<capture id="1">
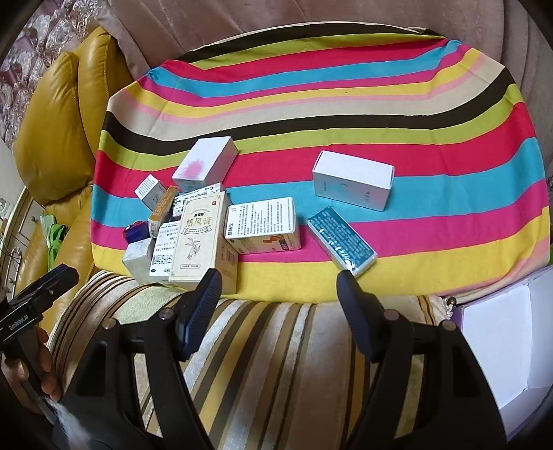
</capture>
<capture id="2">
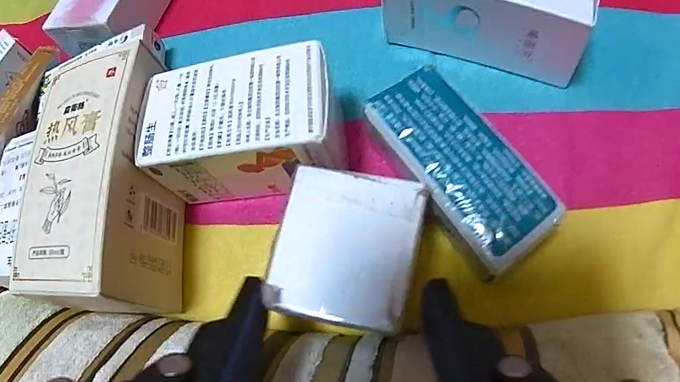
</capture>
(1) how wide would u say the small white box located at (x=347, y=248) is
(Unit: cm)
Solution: 3.9
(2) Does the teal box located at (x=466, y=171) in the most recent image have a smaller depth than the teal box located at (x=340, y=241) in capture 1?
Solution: yep
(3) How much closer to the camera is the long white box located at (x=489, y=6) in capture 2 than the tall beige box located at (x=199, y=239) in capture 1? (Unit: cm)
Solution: 5.4
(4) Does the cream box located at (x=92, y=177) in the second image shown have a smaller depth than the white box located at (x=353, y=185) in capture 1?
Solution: yep
